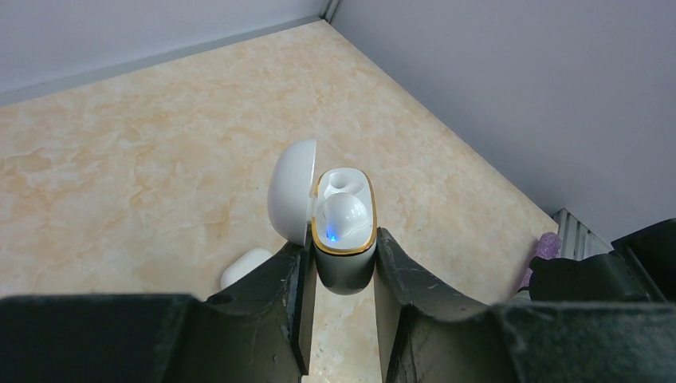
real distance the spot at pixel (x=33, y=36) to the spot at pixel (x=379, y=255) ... 49.4 centimeters
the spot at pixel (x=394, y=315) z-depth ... 7.0 centimeters
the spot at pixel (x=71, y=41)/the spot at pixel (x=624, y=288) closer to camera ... The spot at pixel (x=624, y=288)
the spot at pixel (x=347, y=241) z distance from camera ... 11.4 centimeters
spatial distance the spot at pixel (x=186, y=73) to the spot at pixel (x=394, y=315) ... 55.5 centimeters
